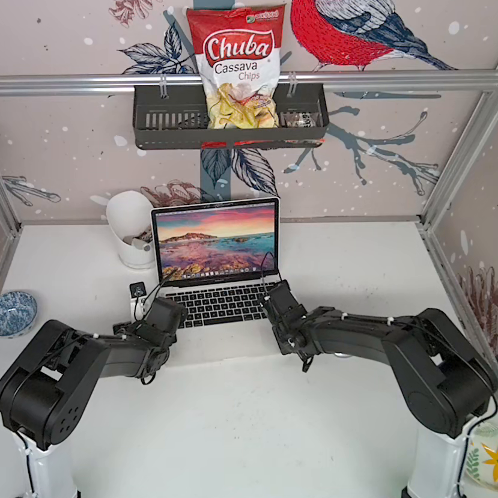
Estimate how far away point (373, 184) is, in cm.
122.1
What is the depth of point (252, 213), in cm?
103.3
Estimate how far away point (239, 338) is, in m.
0.99
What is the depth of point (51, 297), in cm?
107.4
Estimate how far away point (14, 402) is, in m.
0.50
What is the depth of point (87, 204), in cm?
124.1
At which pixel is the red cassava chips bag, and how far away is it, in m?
(240, 66), 0.840 m
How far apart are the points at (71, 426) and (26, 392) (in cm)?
6.8
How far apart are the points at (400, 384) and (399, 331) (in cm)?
6.6
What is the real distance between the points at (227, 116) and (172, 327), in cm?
43.1
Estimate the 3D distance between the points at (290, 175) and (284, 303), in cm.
49.3
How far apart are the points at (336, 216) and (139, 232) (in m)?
0.58
